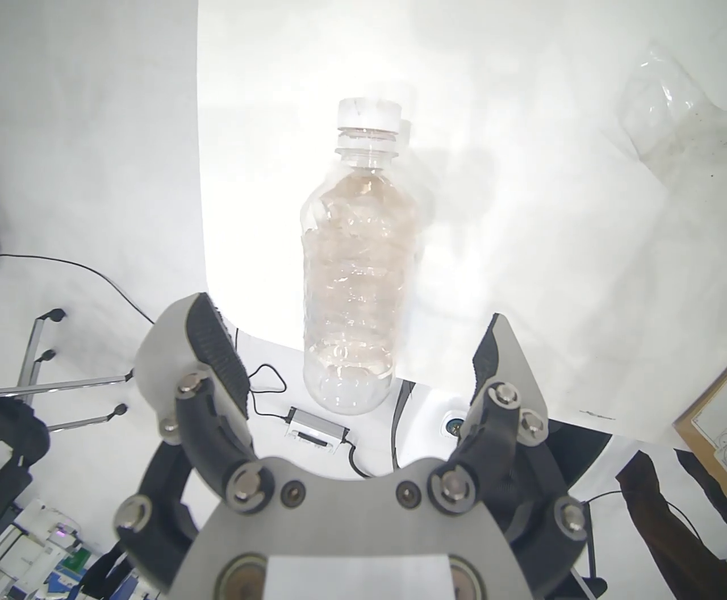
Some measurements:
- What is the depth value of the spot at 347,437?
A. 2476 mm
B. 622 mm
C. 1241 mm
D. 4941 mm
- C
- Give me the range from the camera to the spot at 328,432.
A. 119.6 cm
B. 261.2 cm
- A
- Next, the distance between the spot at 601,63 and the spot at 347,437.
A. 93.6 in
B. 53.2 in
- B
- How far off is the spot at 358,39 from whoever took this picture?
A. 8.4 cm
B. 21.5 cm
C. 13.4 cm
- C
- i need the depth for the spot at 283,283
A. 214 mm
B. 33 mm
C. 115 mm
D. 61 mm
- A
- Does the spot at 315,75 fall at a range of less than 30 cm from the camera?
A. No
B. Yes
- B
